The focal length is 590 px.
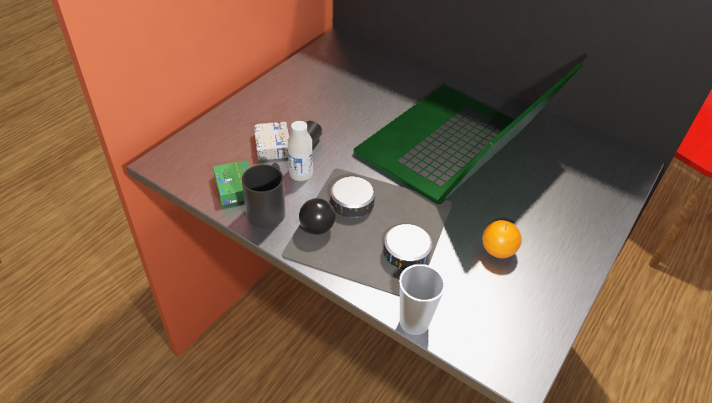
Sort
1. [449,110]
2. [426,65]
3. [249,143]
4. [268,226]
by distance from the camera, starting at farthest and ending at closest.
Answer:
1. [426,65]
2. [449,110]
3. [249,143]
4. [268,226]

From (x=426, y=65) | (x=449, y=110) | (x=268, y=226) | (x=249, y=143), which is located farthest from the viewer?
(x=426, y=65)

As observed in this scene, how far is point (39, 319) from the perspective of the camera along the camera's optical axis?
1.837 m

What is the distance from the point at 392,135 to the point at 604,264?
49.9 centimetres

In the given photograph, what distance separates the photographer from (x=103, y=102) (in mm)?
1130

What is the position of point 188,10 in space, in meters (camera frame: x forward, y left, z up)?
(1.205, 0.339, 0.387)

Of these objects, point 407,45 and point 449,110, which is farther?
point 407,45

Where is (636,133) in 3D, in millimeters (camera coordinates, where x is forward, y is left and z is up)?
(1304, -616, 148)

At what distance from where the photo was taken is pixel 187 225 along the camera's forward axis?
1522mm

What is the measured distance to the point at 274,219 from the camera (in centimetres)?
110.2

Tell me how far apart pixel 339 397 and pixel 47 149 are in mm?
1576

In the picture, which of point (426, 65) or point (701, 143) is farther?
point (701, 143)

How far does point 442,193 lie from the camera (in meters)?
1.173

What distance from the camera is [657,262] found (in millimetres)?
2059

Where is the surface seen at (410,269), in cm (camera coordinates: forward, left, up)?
(92.1, -8.4, -10.5)

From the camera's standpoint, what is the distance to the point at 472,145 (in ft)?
4.198

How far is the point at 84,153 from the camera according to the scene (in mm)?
2377

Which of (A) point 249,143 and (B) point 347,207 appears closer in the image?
(B) point 347,207

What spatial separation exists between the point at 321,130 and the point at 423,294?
0.475 m

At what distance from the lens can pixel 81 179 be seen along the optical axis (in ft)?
7.458

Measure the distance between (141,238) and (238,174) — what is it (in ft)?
1.250

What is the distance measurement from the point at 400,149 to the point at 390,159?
0.128 feet

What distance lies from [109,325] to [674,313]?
1807 mm
